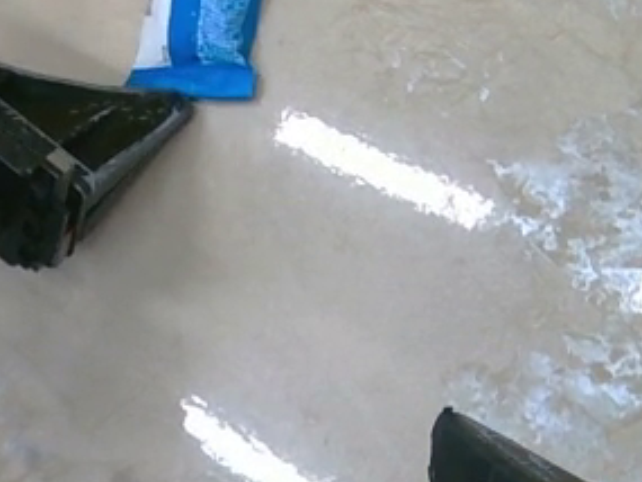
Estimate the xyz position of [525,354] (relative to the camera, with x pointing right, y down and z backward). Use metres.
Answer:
(0.077, 0.044, -0.352)

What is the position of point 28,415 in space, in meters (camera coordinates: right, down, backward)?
(-0.143, 0.085, -0.415)

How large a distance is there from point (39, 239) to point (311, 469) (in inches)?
5.86

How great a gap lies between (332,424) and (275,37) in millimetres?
174

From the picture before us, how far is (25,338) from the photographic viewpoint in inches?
16.63

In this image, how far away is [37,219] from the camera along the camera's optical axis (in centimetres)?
34.3

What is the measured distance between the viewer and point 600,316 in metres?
0.347

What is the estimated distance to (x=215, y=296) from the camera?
39.6 centimetres

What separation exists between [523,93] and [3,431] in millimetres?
284

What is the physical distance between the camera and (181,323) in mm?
398

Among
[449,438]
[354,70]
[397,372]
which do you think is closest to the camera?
[449,438]

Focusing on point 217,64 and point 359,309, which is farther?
point 217,64

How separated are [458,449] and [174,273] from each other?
0.282 m

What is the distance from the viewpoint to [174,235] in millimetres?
407

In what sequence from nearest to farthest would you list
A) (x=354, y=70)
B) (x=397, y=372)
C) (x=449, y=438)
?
1. (x=449, y=438)
2. (x=397, y=372)
3. (x=354, y=70)

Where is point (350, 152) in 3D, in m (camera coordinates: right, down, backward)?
(0.011, -0.037, -0.388)

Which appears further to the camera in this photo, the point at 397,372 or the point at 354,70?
the point at 354,70

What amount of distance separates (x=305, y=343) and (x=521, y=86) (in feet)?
0.440

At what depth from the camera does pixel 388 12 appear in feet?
1.293

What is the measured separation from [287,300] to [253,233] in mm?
34

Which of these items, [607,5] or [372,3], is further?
[372,3]

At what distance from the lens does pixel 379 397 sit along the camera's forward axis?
0.366m

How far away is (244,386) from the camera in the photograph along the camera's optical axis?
38.4cm
